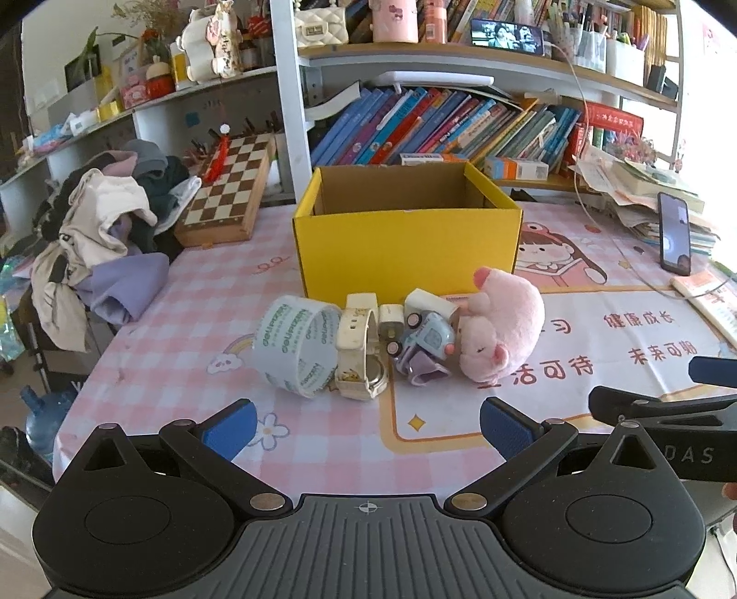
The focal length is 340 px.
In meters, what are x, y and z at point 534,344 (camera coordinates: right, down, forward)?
(0.148, 0.024, 0.285)

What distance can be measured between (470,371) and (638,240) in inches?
21.91

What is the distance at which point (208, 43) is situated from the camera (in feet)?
1.369

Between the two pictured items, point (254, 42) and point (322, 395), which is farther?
point (254, 42)

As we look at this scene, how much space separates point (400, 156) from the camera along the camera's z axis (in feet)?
2.252

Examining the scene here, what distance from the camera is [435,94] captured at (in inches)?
24.34

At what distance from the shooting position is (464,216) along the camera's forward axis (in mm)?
327

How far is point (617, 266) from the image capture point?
1.489 feet

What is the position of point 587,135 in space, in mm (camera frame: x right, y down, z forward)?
(550, -463, 651)

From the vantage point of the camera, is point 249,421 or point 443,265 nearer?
point 249,421

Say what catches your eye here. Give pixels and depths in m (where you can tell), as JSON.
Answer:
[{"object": "small blue toy car", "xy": [426, 334], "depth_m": 0.287}, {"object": "chessboard", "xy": [226, 189], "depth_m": 0.575}, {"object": "white charger plug", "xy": [391, 318]}, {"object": "cream wristwatch", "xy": [356, 354], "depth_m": 0.249}, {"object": "open yellow cardboard box", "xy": [408, 249], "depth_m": 0.350}, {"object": "pink plush pig", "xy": [500, 330], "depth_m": 0.277}]

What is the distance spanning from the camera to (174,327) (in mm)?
392

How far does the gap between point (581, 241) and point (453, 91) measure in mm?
414

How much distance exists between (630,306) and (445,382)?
1.005 ft

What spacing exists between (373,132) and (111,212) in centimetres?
54.7

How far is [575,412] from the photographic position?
26.6 cm

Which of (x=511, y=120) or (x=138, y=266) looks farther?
(x=511, y=120)

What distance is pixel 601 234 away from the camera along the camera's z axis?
54.7cm
